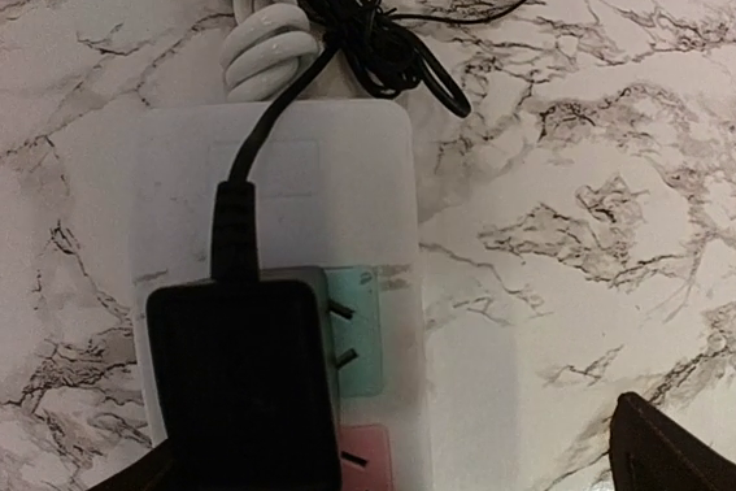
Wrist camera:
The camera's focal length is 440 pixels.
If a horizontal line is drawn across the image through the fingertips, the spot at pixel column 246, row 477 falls below it.
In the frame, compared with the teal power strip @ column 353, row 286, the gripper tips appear lower.
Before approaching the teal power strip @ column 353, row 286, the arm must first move 0.018 m left and 0.024 m up.
